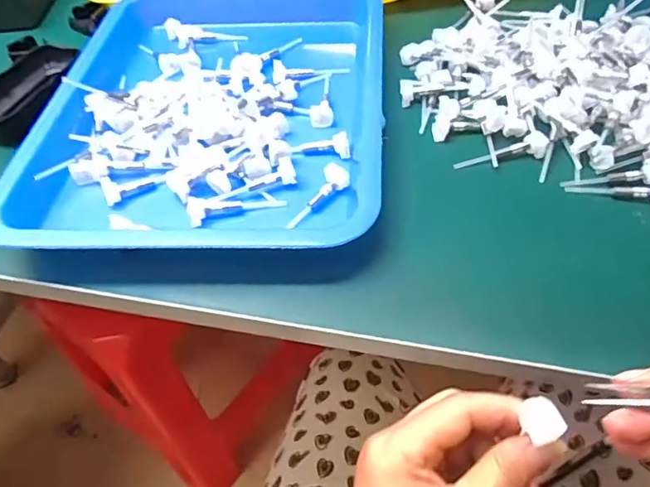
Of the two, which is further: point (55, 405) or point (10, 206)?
point (55, 405)

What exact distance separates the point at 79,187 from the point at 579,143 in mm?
370

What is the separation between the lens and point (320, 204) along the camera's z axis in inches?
14.34

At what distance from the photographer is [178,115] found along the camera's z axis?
40.8 centimetres

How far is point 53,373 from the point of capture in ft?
3.96

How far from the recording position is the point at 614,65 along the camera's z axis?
37.8 centimetres

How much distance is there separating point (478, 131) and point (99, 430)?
0.99 meters

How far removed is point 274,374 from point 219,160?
0.59m

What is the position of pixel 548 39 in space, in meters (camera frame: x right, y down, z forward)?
(0.192, -0.176, 0.434)

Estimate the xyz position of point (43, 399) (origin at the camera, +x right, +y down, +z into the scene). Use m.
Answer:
(-0.638, 0.355, 1.201)

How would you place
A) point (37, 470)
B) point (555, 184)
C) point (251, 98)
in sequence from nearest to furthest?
point (555, 184) < point (251, 98) < point (37, 470)

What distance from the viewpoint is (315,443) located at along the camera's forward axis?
0.50 metres

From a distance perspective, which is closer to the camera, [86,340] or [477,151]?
[477,151]

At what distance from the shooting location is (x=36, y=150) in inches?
15.39

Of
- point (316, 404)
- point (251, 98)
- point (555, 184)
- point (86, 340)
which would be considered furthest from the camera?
point (86, 340)

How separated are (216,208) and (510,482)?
0.807ft

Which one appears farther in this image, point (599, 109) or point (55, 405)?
point (55, 405)

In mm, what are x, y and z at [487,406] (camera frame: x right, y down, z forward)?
(76, 76, 237)

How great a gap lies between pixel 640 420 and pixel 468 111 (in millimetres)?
262

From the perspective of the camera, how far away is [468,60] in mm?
435

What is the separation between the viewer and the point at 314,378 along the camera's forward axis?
58.5 cm

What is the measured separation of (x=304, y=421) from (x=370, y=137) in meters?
0.31

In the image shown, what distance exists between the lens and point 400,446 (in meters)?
0.23
